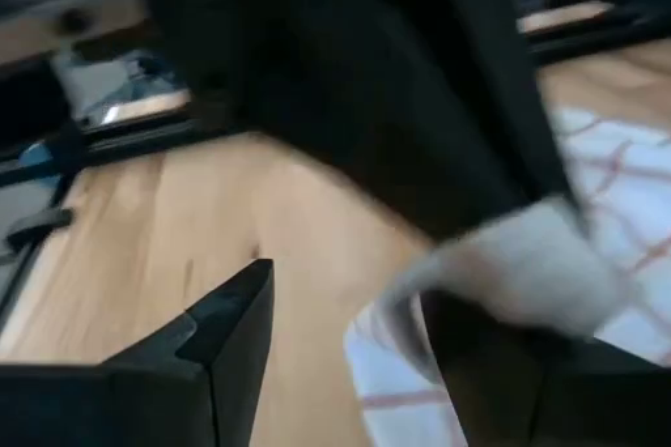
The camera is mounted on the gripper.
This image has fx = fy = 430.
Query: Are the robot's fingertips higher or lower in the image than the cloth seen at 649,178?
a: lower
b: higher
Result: a: lower
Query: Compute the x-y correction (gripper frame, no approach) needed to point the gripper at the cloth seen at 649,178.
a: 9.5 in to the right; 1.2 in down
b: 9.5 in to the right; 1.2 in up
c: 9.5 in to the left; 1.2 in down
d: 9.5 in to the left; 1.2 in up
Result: a: 9.5 in to the right; 1.2 in down
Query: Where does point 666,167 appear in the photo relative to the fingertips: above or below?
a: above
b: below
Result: a: above
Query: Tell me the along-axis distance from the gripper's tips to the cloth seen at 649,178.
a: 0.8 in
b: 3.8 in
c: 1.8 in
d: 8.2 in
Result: d: 8.2 in
